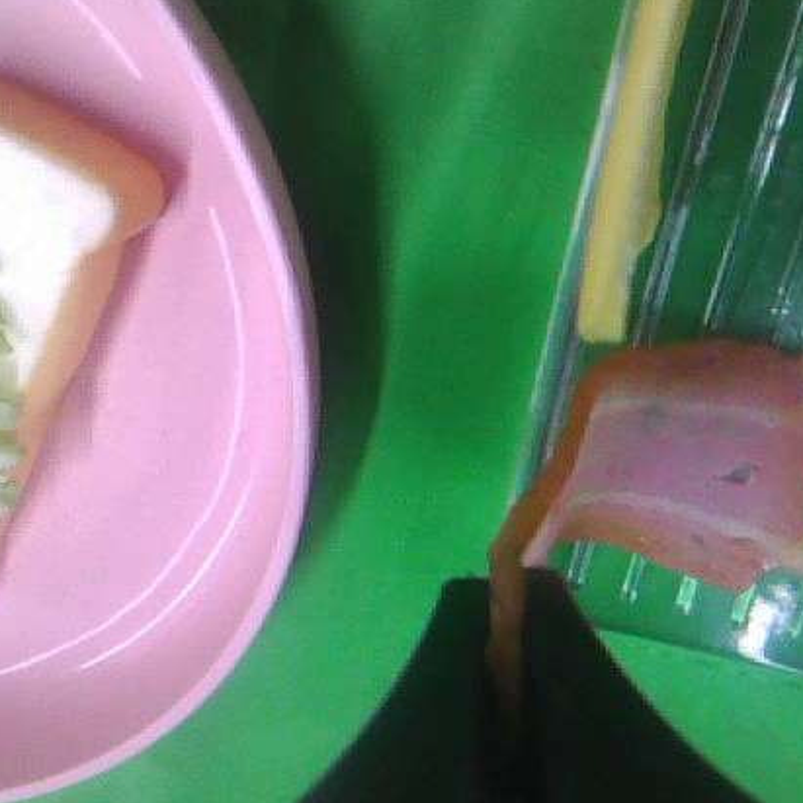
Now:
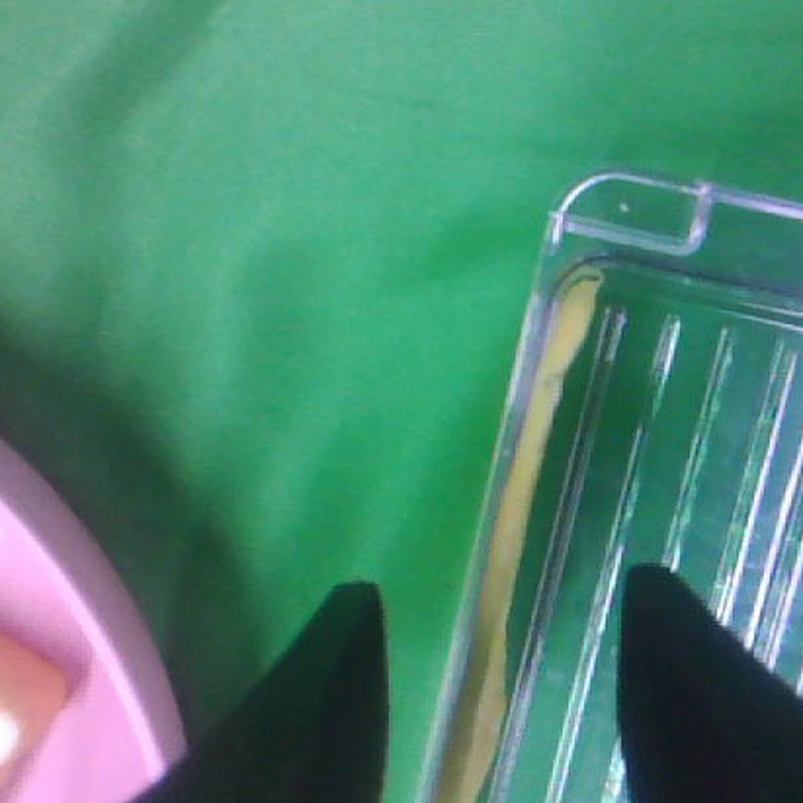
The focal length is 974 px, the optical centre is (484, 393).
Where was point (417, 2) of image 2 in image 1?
out of view
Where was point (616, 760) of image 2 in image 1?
[786, 282]
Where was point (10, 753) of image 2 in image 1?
[111, 232]
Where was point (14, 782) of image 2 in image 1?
[119, 297]
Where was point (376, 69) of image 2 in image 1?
out of view
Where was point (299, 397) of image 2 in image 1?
out of view
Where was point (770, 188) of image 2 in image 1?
out of view
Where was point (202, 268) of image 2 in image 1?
out of view
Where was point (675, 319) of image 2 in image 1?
out of view
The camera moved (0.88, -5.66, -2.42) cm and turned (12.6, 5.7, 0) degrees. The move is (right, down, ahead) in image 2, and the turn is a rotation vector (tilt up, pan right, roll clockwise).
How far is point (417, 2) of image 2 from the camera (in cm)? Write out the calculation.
In image 1: out of view, so can't triangulate
Depth ≈ 17.8 cm
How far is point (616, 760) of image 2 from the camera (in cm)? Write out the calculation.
In image 1: (786, 282)
Lens distortion: small
Corrected for the turn = (786, 282) rotated by (-12.6, -5.7, 0) degrees = (682, 497)
Disparity in y = 497 - 760 = -263 px
Pixels from centre = 497 - 393 = 104 px
Depth = (focal length * move down - pixels from centre * move ahead) / disparity = (974 * (-5.66) - 104 * (-2.42)) / (-263) = (-5512.84 - (-251.68)) / (-263) = -5261.16 / (-263) = 20.0 cm
